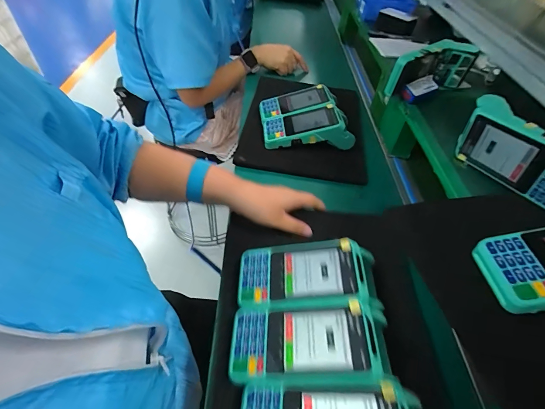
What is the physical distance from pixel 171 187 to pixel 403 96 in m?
0.434

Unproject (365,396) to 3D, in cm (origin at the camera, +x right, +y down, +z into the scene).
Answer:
(8.3, 17.2, 27.2)

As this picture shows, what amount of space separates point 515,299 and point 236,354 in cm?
26.6

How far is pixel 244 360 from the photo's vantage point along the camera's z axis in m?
0.310

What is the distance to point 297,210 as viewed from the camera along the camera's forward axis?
42.7cm

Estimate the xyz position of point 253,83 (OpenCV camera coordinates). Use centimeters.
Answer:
(-5.1, -32.0, 80.3)

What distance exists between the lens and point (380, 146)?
608 millimetres

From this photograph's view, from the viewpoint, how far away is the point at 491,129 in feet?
1.269

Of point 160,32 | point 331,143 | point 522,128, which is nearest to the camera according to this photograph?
point 522,128

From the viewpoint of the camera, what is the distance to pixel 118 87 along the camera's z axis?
858 mm

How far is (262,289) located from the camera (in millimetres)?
361

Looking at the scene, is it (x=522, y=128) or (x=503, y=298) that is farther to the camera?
(x=522, y=128)

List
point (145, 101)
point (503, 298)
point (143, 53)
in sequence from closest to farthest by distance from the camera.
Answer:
point (503, 298)
point (143, 53)
point (145, 101)

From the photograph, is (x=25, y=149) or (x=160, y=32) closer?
(x=25, y=149)

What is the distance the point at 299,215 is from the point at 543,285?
26.2 cm

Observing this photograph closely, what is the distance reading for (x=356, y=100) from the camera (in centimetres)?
69.0

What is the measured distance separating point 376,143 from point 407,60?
6.34 inches

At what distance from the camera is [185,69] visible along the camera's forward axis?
67.3 cm

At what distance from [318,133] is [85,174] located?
40.1 centimetres

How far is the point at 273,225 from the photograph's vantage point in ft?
1.361

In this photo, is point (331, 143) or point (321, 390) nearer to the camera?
point (321, 390)

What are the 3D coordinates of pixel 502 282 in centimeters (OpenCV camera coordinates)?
(21.2, 7.2, 28.1)

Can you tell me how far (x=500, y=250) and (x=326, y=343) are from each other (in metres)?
0.193
